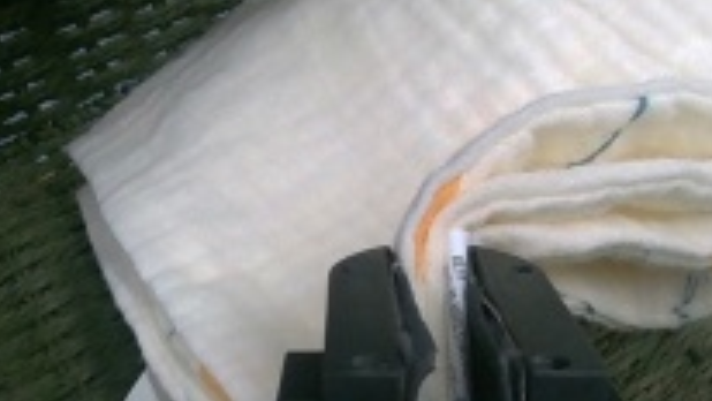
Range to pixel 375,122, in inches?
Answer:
5.8 in.
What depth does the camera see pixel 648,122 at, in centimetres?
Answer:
11.4 cm.
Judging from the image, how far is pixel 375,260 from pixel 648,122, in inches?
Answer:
1.9 in.
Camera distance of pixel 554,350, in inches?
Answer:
3.0 in.
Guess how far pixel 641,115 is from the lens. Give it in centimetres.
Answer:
11.4 cm.
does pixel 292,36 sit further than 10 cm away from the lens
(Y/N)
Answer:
Y.
